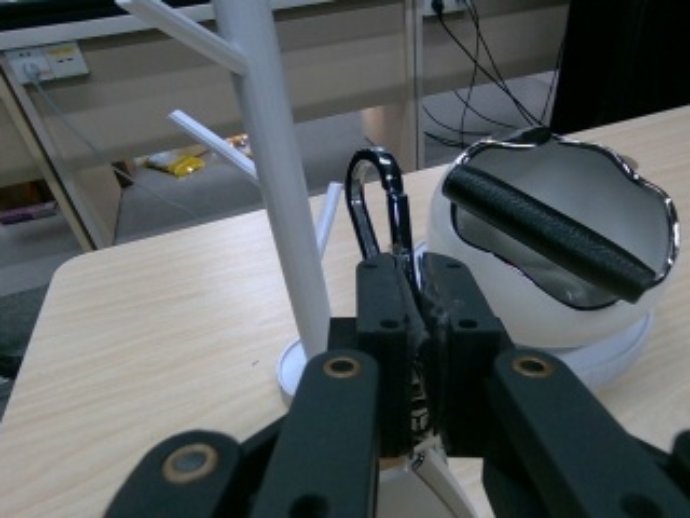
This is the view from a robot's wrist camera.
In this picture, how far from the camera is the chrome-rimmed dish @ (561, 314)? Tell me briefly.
22.3 cm, roughly.
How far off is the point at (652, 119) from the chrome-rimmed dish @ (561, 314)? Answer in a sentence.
I'd say 49.3 cm.
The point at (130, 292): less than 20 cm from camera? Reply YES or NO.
NO
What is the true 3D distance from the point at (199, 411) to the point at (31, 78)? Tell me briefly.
Straight line: 139.6 cm.
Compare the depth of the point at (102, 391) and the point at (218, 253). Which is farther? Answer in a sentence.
It's the point at (218, 253).
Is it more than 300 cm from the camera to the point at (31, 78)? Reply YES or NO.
NO
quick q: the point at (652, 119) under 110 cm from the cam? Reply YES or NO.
YES
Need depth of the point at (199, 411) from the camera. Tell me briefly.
Looks like 28.2 cm.
